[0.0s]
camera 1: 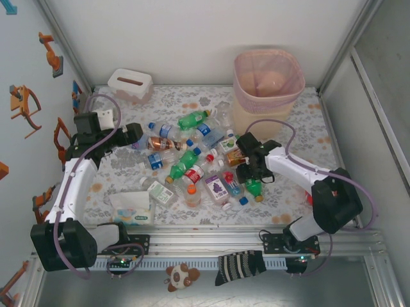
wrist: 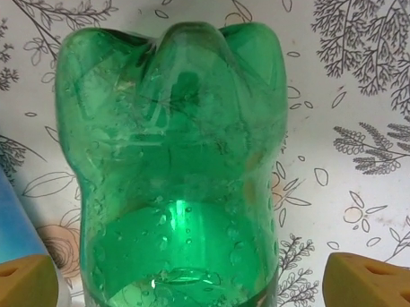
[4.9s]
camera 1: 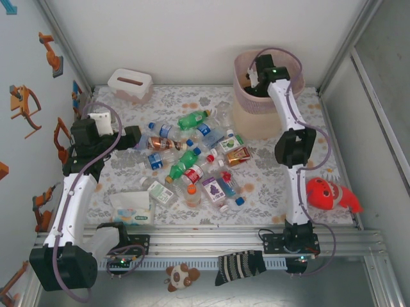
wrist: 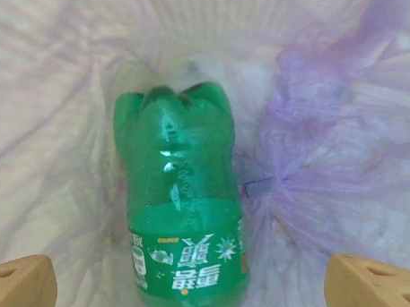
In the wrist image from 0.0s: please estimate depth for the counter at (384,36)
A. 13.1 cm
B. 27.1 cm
A
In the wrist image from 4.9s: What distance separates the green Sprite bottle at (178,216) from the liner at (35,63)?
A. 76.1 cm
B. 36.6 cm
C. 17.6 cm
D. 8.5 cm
D
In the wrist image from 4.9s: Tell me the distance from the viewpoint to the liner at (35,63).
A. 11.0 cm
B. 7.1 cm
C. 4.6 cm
A
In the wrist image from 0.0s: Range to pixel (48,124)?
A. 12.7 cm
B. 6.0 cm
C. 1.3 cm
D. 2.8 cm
A
